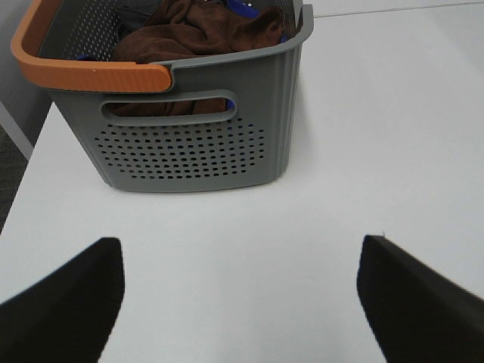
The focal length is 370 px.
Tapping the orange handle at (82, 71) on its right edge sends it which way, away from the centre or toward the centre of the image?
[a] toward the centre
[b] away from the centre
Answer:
b
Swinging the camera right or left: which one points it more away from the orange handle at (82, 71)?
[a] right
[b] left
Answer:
a
